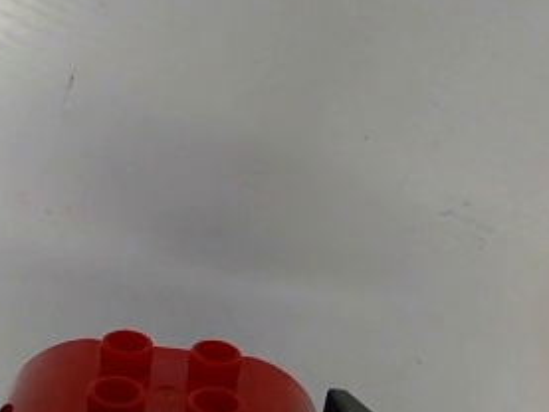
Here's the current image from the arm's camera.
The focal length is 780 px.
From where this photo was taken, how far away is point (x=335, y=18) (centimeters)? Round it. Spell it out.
thirty-one centimetres
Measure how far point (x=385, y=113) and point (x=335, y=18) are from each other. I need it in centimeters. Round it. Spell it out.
four centimetres
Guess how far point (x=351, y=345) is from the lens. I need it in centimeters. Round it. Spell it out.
thirty-three centimetres
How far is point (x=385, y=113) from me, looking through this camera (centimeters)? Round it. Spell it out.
thirty-two centimetres
